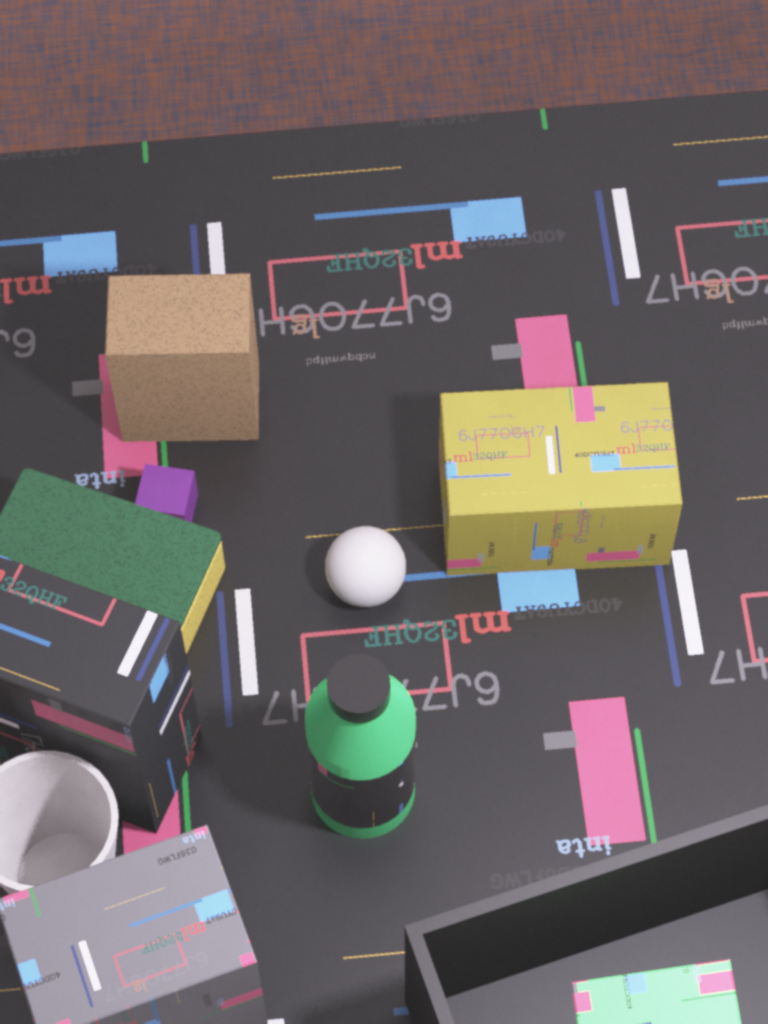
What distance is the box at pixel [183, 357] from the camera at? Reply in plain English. Close to 1.31 metres.
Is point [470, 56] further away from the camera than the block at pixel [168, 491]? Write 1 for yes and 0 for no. 1
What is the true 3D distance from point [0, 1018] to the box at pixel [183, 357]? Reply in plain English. Straight line: 0.35 metres.
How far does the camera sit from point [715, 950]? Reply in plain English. That's 1.26 metres.
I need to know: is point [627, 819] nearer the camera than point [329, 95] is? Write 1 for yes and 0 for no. 1
